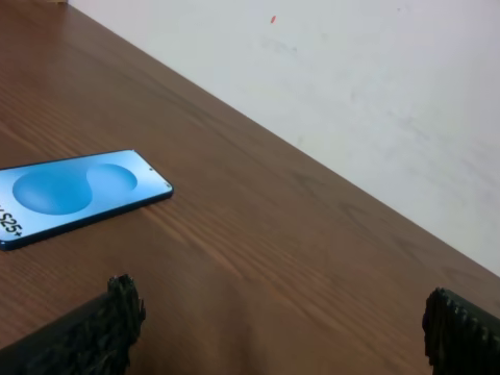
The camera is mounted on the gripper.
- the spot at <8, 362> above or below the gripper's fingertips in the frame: Below
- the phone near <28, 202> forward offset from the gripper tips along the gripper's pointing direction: 16 centimeters
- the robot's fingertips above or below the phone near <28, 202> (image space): Below
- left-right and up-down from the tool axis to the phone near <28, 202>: Left 20 centimeters; down 5 centimeters
